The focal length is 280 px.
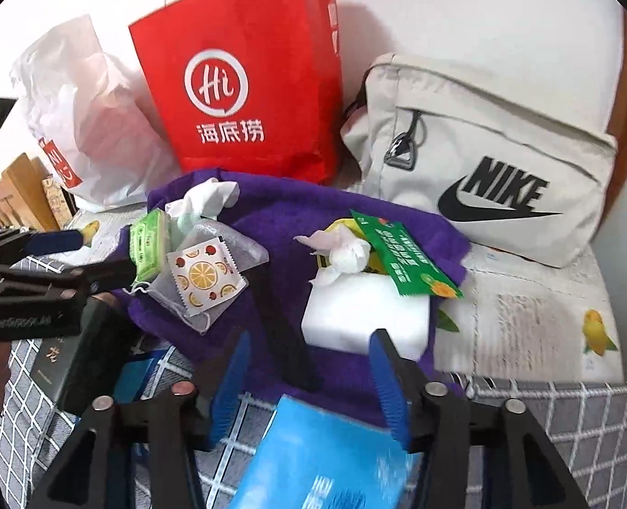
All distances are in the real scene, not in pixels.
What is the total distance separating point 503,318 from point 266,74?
0.335m

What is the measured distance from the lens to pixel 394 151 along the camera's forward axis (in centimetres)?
26.5

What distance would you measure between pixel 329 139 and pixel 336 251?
182 mm

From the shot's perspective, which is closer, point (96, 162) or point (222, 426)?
point (222, 426)

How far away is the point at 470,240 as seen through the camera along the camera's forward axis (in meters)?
0.274

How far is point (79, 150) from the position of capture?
0.258 meters

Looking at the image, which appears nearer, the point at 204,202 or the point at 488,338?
the point at 488,338

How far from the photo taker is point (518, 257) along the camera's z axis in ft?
0.867

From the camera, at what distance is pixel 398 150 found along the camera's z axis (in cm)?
26.3

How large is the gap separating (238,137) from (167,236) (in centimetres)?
14.3

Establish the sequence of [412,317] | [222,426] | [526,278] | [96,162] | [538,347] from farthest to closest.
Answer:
1. [96,162]
2. [526,278]
3. [538,347]
4. [412,317]
5. [222,426]

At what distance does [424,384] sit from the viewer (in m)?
0.078

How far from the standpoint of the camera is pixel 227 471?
0.158m

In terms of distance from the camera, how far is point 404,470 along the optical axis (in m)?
0.111

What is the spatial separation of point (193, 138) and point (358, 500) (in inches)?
15.92

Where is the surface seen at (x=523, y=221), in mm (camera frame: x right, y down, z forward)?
(217, -35, 229)

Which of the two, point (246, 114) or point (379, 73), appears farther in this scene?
point (246, 114)

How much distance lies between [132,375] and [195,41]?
34.9 cm

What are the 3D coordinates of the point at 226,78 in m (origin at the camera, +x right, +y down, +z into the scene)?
(-0.093, -0.191, 0.249)

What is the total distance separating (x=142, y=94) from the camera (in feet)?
1.204

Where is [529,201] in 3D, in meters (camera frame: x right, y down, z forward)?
(0.217, -0.055, 0.217)

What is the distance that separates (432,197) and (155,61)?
1.176 ft

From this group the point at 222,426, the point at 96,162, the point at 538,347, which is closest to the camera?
the point at 222,426
